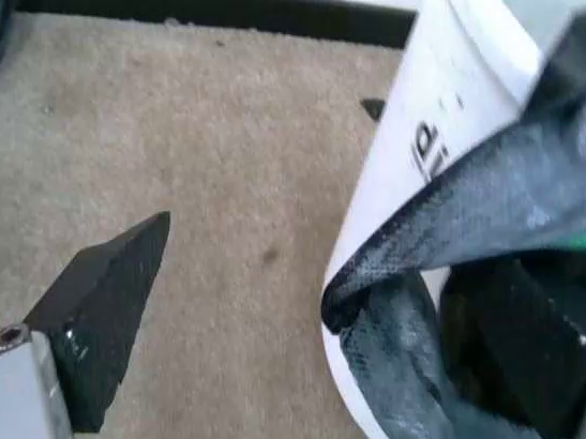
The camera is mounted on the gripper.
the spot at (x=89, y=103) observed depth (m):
0.411
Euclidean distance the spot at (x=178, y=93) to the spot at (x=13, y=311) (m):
0.263
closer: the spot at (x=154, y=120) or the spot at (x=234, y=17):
spot at (x=154, y=120)
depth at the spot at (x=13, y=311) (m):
0.291
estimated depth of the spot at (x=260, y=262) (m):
0.375
